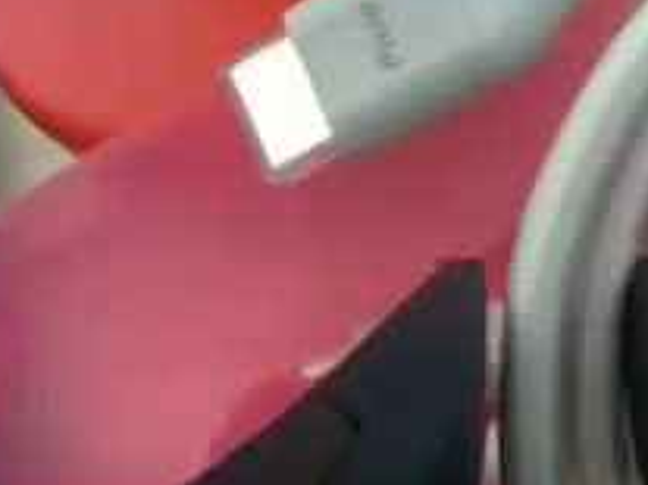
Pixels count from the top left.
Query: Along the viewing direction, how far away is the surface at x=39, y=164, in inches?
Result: It's 9.2in away.
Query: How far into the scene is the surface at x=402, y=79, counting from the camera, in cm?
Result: Roughly 10.9cm.
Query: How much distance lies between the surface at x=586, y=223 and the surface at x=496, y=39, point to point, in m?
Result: Roughly 0.022m in a straight line.
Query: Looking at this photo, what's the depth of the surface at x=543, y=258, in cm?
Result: Approximately 10.5cm.
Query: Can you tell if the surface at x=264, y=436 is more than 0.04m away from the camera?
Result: yep
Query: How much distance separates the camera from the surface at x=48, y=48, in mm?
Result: 216mm.
